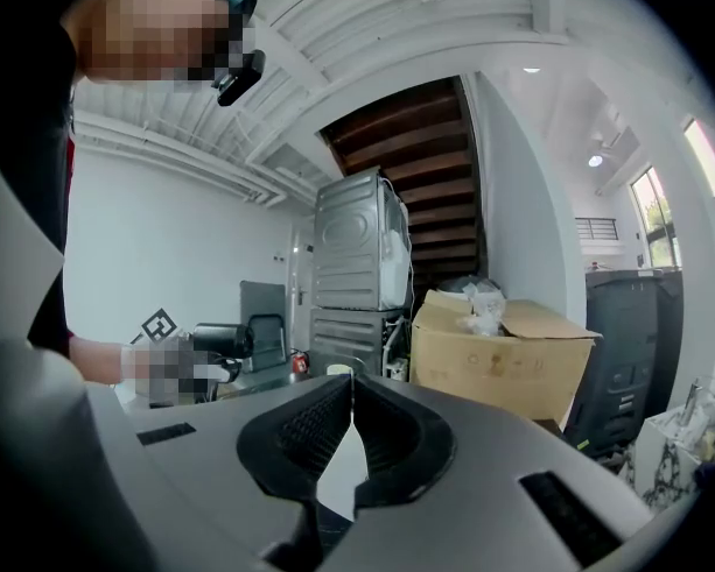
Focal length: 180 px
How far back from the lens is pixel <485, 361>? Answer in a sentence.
Pixel <485, 361> appears at a camera distance of 39.2 cm.
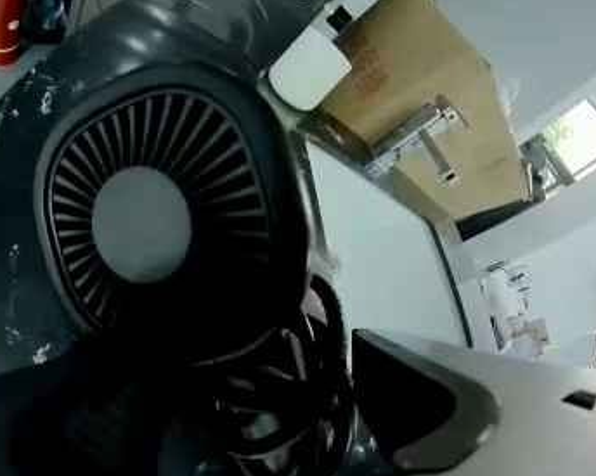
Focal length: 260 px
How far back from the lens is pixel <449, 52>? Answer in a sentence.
Pixel <449, 52> appears at a camera distance of 42.8 cm.
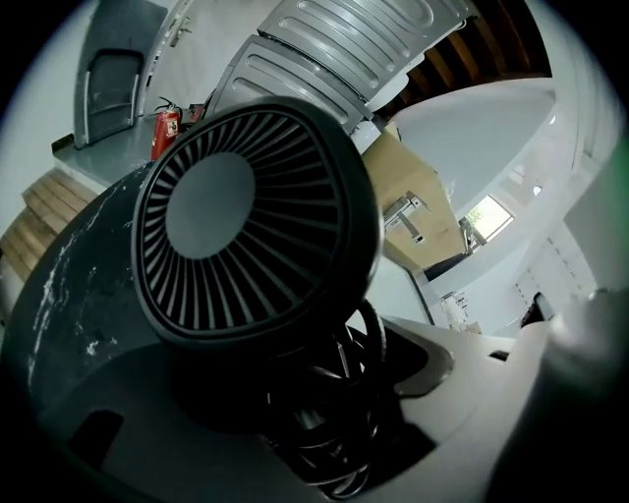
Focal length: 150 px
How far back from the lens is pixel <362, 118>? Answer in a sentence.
Pixel <362, 118> appears at a camera distance of 43.0 cm.
